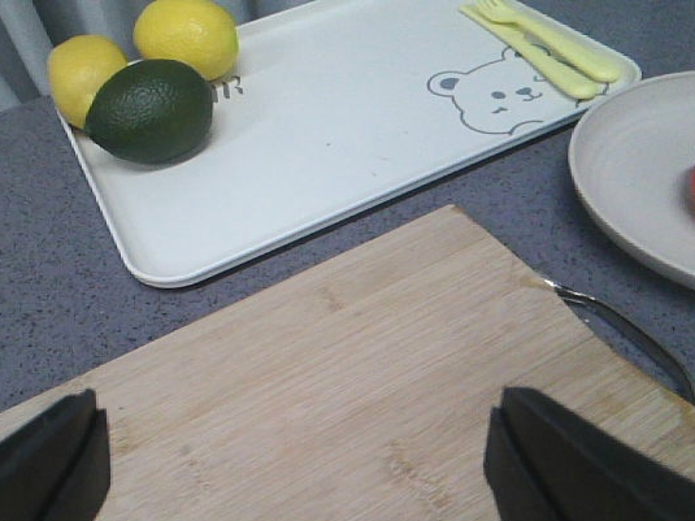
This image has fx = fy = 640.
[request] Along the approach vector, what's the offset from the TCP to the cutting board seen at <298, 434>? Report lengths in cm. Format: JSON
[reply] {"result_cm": 14.2}
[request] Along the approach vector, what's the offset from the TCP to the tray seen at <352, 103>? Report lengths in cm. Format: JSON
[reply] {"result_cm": 39.1}
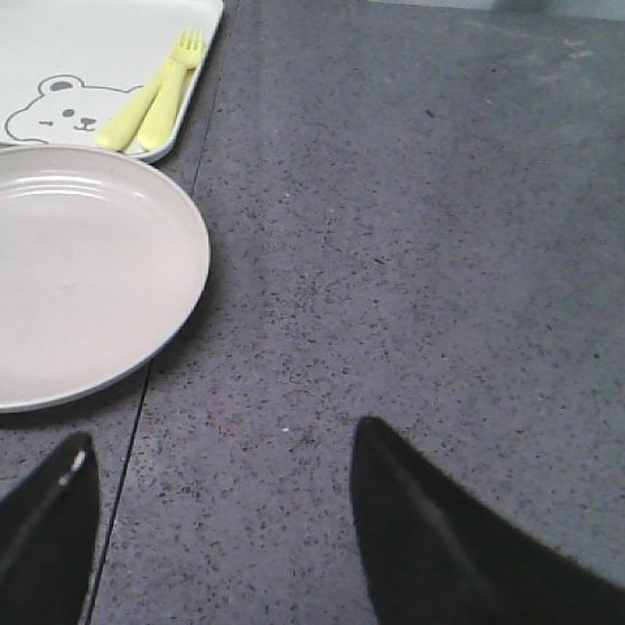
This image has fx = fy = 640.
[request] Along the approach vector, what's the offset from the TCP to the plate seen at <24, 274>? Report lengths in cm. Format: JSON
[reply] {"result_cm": 26.1}
